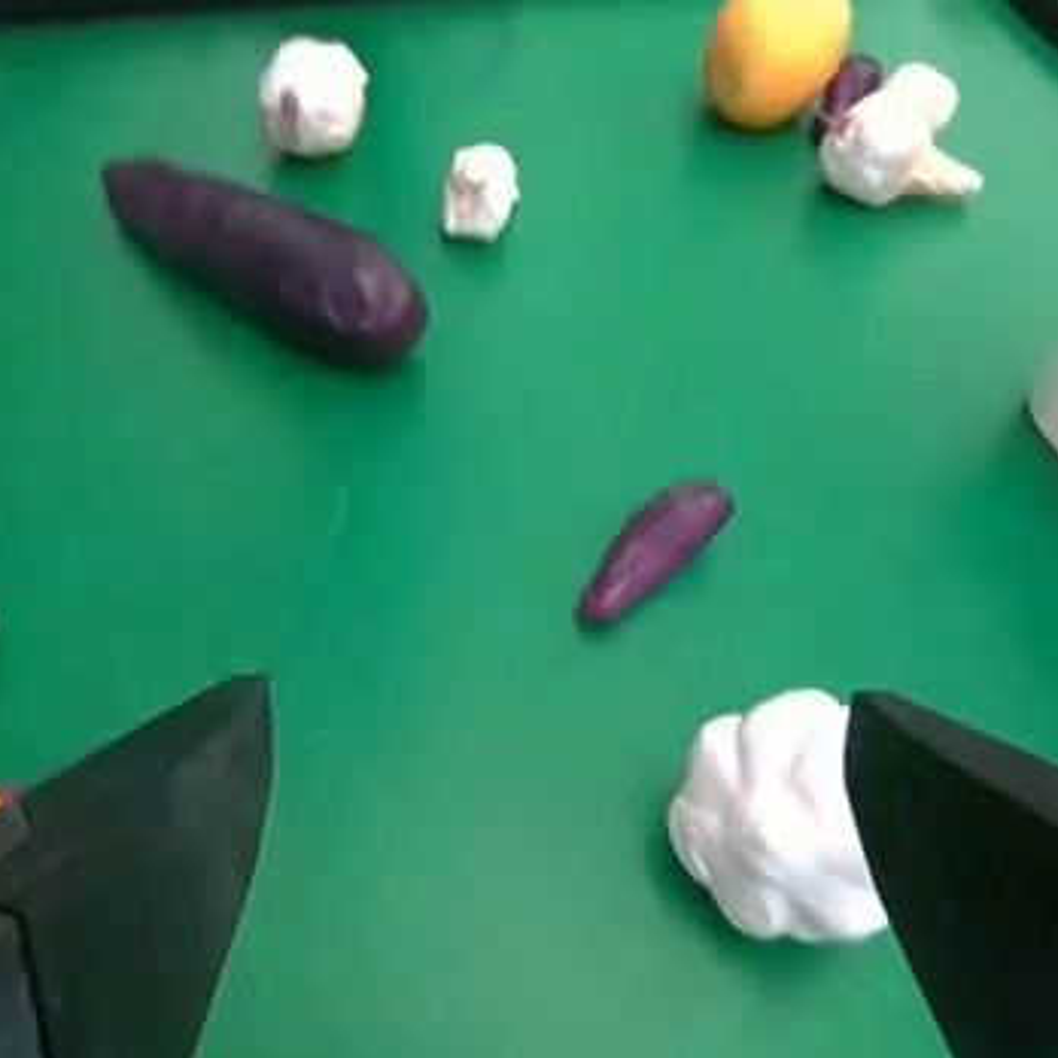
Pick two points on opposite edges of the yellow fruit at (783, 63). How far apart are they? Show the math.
Actual size ≈ 6.0 cm
Endpoints: (703, 63), (840, 63)
Size in the image = 840 - 703 = 137 px
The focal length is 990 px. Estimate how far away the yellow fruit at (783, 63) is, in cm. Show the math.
Depth = focal length * actual size / size in the image = 990 * 6.0 / 137 = 43.4 cm
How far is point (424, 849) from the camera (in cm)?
25.1
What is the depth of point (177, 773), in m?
0.079
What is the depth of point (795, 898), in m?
0.218
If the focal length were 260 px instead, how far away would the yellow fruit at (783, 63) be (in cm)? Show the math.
Depth = focal length * actual size / size in the image = 260 * 6.0 / 137 = 11.4 cm
